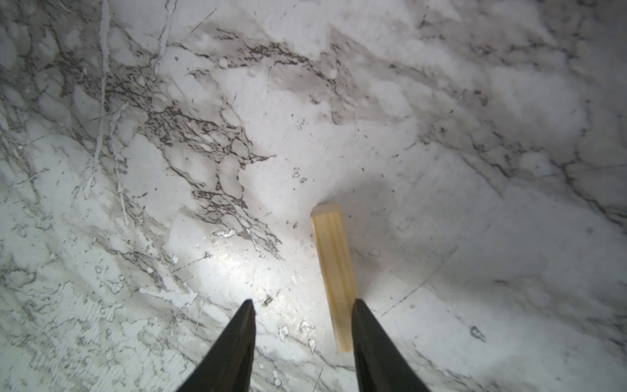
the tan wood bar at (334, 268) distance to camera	4 in
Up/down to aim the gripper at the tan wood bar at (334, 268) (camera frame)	up
